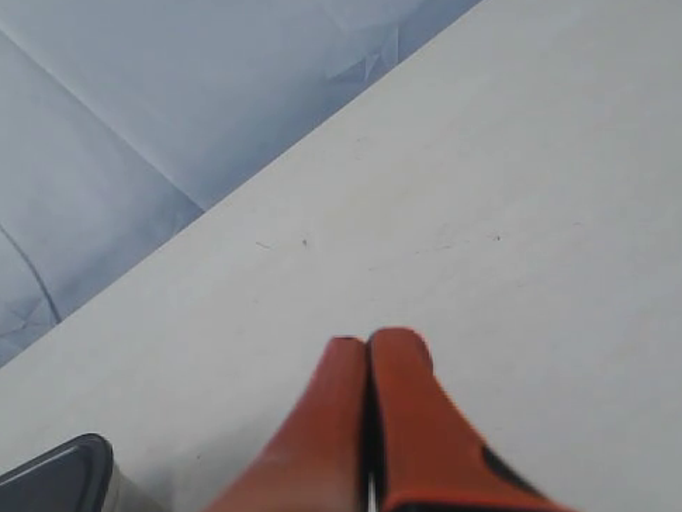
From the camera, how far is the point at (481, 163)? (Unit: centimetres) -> around 46.4 cm
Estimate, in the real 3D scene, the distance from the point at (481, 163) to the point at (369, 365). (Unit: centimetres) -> around 38.0 cm
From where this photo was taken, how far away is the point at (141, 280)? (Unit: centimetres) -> around 69.1 cm
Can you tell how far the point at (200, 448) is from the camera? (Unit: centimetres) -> around 44.8 cm
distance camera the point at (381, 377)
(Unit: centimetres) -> around 9.9 cm
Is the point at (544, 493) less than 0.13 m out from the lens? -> nope
